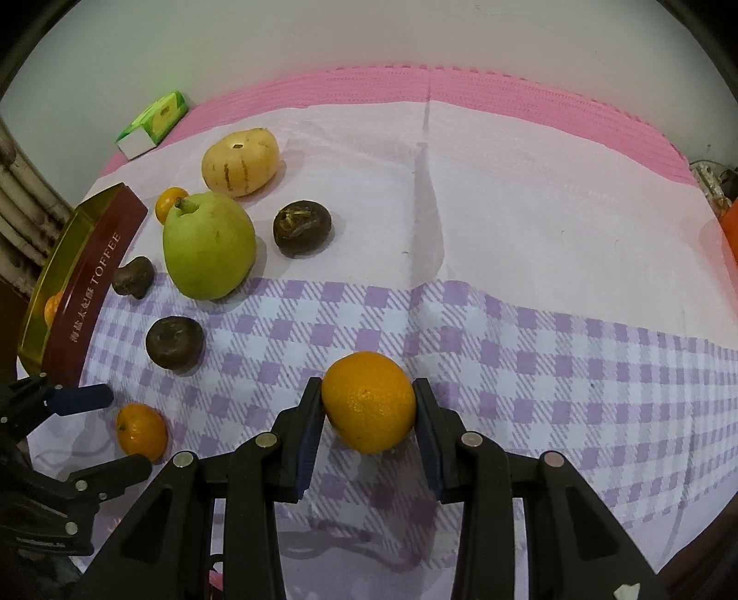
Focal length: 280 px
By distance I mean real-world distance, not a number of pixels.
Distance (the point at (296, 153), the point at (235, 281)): 15.1 cm
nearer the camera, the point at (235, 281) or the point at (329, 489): The point at (329, 489)
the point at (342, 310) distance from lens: 15.9 cm
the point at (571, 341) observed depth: 13.4 cm
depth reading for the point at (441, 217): 15.5 cm
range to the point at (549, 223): 16.7 cm
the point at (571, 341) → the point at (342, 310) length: 13.6 cm
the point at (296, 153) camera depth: 22.9 cm
